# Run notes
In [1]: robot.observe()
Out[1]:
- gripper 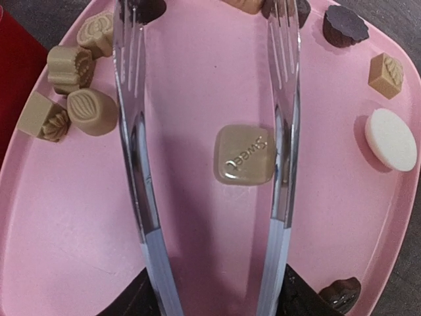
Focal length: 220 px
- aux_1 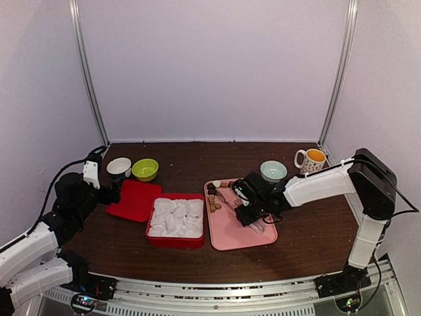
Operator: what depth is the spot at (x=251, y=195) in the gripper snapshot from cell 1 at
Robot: 10.1 centimeters
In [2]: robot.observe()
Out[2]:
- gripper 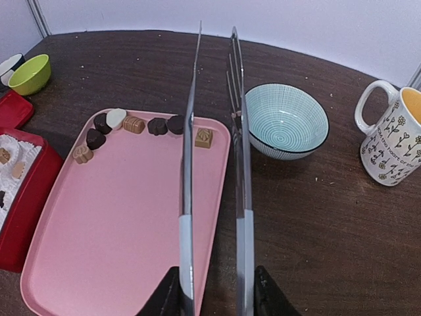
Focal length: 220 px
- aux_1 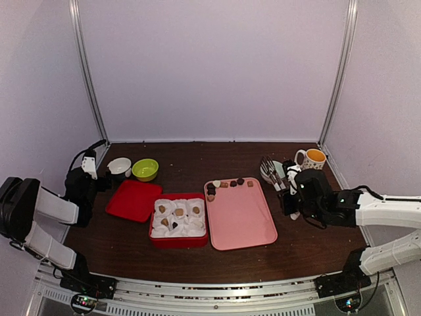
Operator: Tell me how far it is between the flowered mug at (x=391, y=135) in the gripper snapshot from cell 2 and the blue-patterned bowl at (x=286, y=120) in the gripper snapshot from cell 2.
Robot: 14.6 centimeters
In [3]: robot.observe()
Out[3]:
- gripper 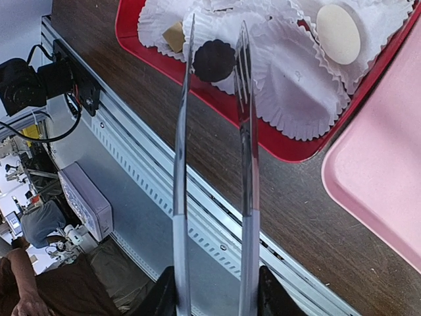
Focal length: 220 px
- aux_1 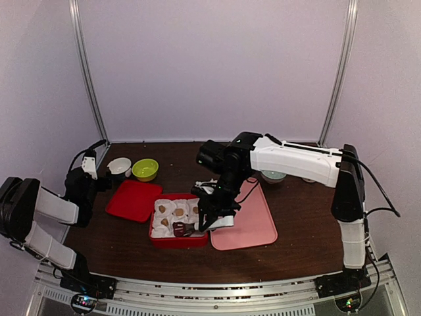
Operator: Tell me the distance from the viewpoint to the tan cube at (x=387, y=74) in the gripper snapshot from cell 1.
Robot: 10.0 centimeters
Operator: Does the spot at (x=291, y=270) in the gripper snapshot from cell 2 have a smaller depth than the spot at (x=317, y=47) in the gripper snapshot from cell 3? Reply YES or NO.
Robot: NO
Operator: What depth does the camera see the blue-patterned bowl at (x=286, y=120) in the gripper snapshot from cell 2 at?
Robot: 29.8 centimeters
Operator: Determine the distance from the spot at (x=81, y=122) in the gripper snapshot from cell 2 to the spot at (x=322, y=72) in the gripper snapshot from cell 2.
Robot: 46.6 centimeters
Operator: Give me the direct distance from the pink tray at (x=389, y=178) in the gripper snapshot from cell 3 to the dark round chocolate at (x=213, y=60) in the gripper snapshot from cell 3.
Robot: 16.5 centimeters
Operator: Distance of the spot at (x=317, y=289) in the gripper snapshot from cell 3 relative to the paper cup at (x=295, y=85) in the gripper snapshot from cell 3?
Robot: 26.4 centimeters
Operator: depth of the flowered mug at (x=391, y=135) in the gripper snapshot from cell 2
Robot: 21.2 centimeters
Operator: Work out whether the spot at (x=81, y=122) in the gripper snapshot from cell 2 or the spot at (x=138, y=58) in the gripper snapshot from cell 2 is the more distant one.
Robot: the spot at (x=138, y=58) in the gripper snapshot from cell 2
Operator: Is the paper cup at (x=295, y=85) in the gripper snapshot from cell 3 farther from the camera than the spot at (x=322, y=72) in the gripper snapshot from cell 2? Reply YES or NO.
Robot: NO
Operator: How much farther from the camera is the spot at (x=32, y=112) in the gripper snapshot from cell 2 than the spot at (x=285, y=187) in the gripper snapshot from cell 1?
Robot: 25.0 centimeters
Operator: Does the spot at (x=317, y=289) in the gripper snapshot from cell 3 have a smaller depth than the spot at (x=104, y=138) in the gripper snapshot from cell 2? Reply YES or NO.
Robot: YES
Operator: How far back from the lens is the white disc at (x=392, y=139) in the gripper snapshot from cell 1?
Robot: 9.2 centimeters
